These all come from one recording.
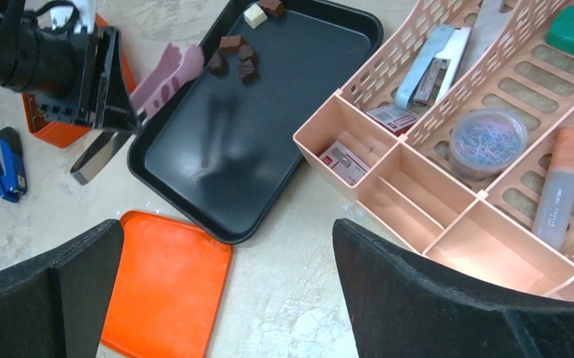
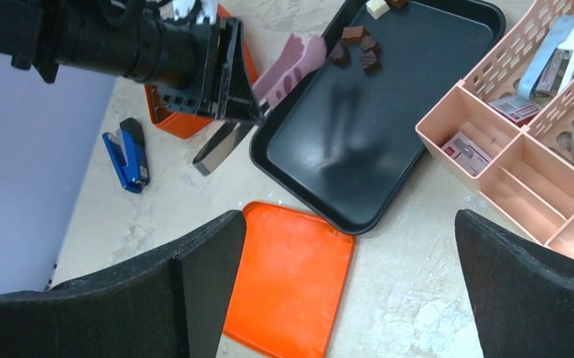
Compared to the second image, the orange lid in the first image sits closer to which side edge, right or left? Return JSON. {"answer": "left"}
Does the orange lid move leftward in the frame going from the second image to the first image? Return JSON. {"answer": "yes"}
